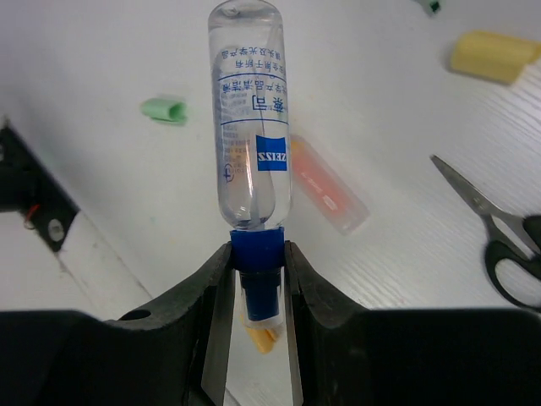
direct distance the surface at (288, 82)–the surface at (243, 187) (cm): 17.0
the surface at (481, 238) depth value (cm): 21.8
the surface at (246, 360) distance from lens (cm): 32.1
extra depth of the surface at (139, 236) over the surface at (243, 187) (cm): 24.3
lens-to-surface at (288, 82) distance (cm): 27.0
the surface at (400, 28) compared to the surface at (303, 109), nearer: surface at (400, 28)
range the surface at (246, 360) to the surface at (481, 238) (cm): 23.2
